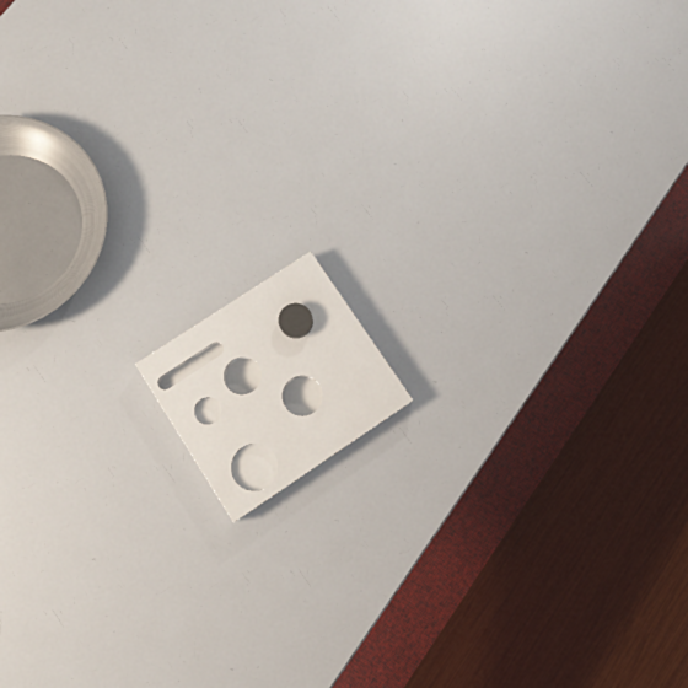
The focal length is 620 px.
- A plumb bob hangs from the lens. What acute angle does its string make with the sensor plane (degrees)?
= 81
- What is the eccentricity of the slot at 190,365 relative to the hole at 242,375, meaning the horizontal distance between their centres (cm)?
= 5
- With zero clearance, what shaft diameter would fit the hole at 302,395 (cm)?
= 4
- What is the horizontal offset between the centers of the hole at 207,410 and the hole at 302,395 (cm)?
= 8
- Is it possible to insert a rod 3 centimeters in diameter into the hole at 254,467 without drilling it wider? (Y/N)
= Y
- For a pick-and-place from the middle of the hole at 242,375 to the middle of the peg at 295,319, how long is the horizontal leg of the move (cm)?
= 7
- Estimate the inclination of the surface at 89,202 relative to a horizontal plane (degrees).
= 29
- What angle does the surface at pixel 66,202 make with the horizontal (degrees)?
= 0
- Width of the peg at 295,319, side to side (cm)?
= 3
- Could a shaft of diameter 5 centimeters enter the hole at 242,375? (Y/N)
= N
